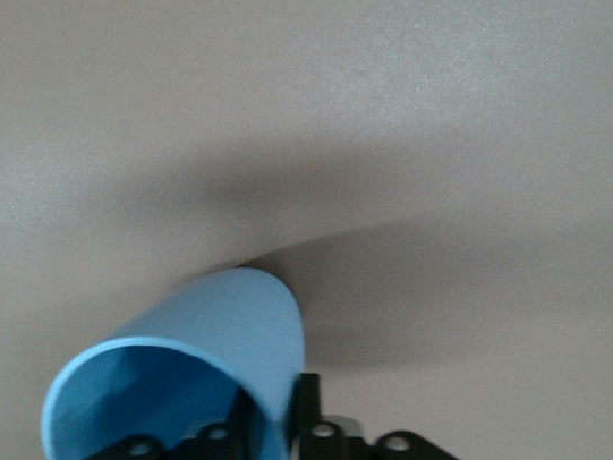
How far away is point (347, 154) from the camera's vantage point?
0.675ft

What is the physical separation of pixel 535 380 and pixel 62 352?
0.259 metres

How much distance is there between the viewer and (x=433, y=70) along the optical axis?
0.193 m

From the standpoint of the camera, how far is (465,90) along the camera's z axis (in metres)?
0.194

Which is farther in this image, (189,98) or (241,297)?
(189,98)

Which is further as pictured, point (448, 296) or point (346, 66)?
point (448, 296)

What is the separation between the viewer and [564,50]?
186mm

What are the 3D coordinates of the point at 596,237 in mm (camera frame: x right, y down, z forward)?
(136, 3, 203)

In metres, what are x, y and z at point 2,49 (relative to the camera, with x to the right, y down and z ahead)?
(-0.145, -0.087, 0.211)

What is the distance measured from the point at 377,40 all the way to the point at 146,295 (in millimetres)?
171

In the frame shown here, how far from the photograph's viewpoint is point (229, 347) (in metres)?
0.128

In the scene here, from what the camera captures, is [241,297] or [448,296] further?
[448,296]

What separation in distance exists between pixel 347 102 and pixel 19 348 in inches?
9.00

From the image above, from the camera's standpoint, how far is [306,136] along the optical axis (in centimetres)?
20.6

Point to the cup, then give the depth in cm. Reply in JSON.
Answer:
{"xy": [187, 378], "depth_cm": 19.8}

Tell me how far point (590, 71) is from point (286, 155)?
0.451ft

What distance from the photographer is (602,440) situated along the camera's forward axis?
8.91 inches

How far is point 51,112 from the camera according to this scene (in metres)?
0.216
